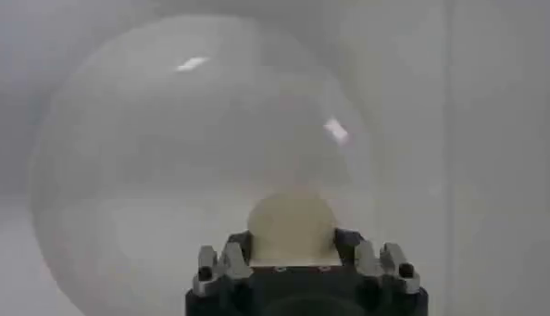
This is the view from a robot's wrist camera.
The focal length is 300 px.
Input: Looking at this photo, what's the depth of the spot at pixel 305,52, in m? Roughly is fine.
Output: That's 0.30 m.
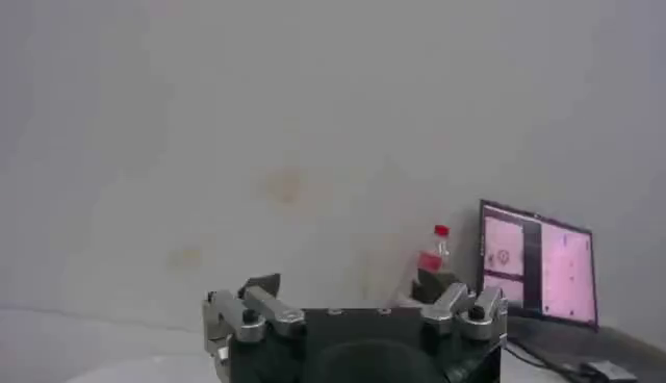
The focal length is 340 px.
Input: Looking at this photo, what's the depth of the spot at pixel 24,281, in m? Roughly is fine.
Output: That's 0.59 m.
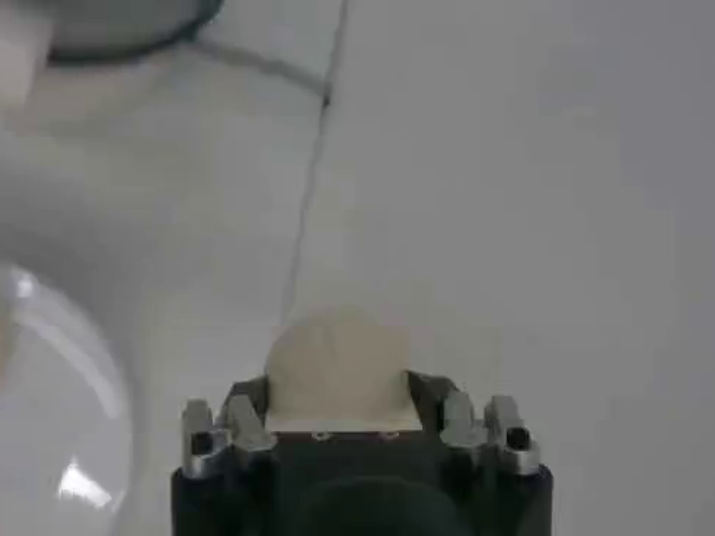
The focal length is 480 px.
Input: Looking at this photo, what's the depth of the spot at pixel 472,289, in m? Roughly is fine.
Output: That's 0.71 m.
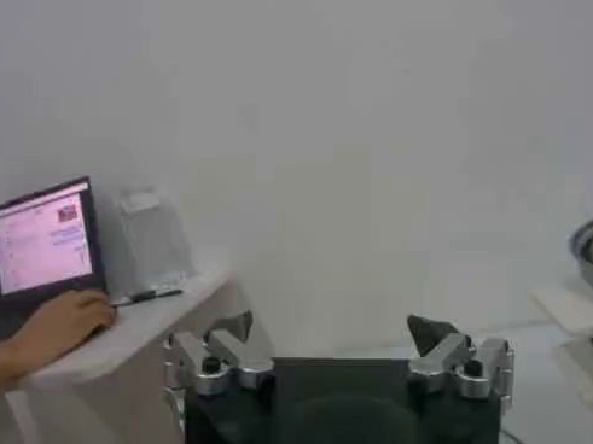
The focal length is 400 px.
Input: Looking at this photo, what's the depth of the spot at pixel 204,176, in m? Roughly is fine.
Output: That's 0.79 m.
